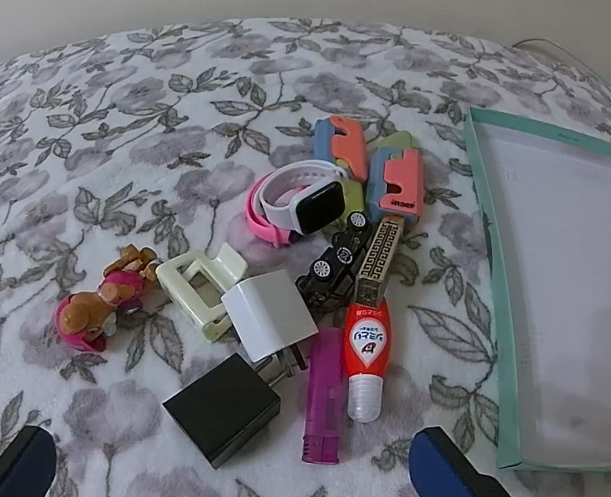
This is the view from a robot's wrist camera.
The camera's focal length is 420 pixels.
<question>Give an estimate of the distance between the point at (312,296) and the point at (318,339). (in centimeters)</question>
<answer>2.5</answer>
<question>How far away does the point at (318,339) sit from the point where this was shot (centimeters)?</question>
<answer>24.1</answer>
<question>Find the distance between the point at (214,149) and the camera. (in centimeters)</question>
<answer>35.4</answer>
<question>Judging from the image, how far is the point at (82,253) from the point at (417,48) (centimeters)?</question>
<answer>43.1</answer>
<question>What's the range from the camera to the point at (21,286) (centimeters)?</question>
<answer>27.3</answer>
